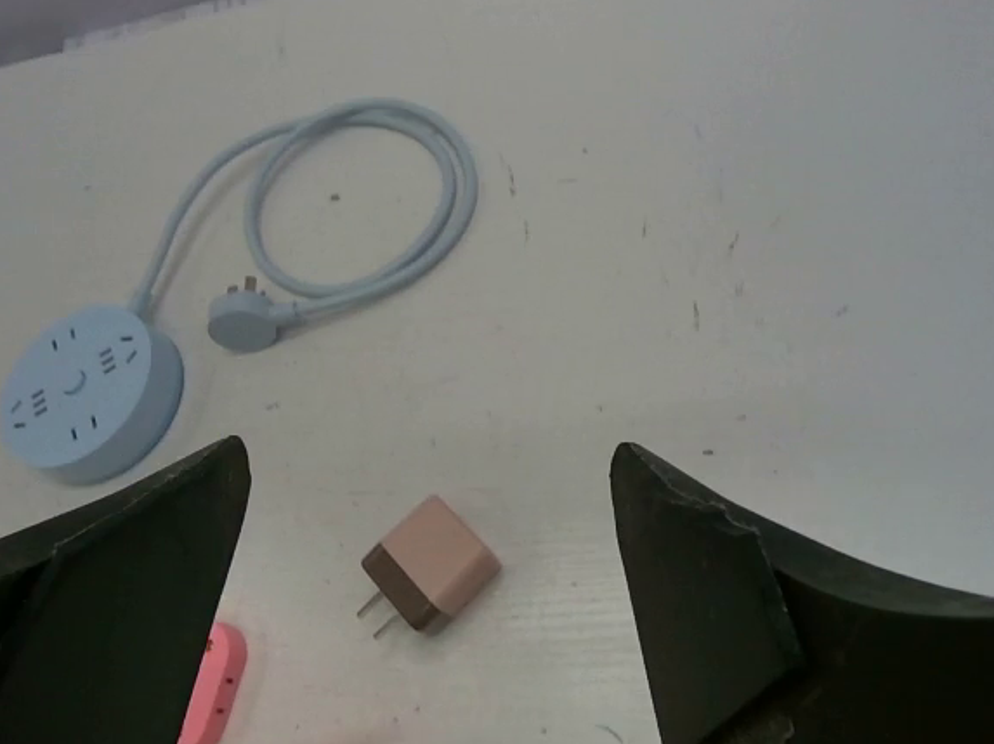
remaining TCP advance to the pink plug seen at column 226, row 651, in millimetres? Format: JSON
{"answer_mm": 16}
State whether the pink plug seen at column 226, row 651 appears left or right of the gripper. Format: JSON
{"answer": "left"}
